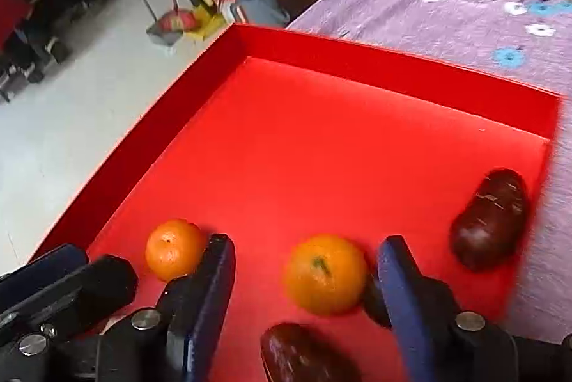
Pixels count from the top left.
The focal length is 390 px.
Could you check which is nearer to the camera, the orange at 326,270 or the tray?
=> The orange.
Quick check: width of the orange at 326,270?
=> 1.3 inches.
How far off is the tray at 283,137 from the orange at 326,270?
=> 4.3 inches.
